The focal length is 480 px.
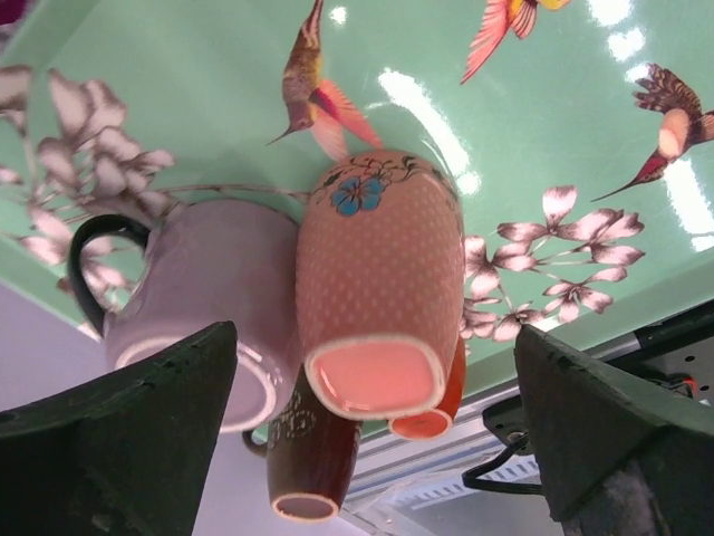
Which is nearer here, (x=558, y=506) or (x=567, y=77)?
(x=558, y=506)

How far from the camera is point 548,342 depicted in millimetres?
121

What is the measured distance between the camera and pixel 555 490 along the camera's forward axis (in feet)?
0.369

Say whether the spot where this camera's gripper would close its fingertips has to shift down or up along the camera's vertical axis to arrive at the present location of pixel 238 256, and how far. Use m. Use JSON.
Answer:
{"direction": "up", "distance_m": 0.026}

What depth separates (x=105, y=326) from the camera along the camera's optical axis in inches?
8.35

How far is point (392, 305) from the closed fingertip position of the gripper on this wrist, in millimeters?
19

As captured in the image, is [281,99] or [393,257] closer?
[393,257]

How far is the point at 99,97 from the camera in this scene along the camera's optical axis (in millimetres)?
220

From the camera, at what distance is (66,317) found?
11.60 inches

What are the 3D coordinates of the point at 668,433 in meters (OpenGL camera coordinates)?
(0.046, -0.025, -0.068)

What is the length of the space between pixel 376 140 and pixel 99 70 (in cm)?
12.4

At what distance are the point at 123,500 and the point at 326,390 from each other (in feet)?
0.319

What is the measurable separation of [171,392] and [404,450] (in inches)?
13.41

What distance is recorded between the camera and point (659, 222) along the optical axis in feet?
0.803

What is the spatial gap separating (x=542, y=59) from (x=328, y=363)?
5.97 inches

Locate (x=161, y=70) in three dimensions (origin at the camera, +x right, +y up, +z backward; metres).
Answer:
(-0.084, 0.085, -0.211)

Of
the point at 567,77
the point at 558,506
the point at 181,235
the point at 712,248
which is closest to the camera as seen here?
the point at 558,506

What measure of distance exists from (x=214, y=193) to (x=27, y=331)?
0.627 ft

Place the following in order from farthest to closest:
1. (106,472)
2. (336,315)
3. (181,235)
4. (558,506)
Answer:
(181,235) > (336,315) > (558,506) > (106,472)

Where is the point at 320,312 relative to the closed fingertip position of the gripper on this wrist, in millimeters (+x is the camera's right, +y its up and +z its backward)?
(-18, 4, -25)

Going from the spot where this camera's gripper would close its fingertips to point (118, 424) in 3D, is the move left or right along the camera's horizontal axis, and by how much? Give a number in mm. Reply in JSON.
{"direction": "left", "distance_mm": 47}

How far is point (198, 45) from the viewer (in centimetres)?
20.3

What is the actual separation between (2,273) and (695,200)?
0.376 metres

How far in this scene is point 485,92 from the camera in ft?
0.680

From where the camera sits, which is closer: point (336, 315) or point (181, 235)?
point (336, 315)

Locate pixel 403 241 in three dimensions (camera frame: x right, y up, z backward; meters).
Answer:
(0.018, 0.010, -0.182)

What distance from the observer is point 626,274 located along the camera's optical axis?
26.8cm
